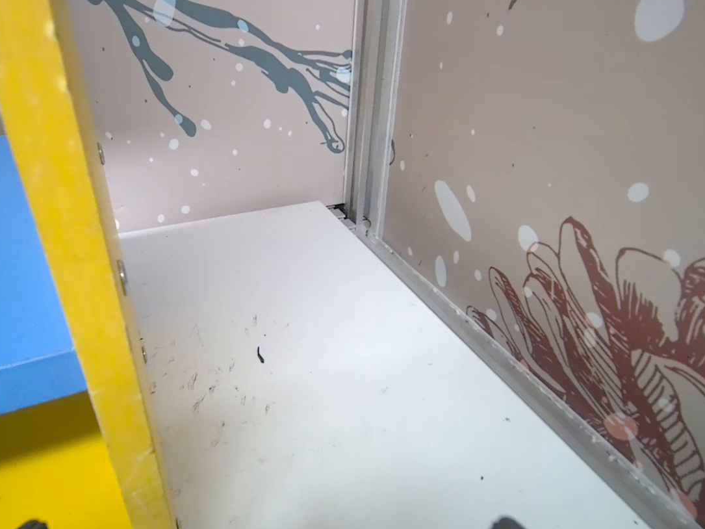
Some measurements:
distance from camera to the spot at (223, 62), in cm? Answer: 43.7 cm
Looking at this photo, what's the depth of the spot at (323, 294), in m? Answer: 0.373 m
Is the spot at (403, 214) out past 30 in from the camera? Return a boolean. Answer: False
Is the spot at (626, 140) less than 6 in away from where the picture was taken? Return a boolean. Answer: False
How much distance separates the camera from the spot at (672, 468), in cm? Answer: 29.7 cm
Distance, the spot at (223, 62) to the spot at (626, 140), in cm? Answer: 34.4 cm
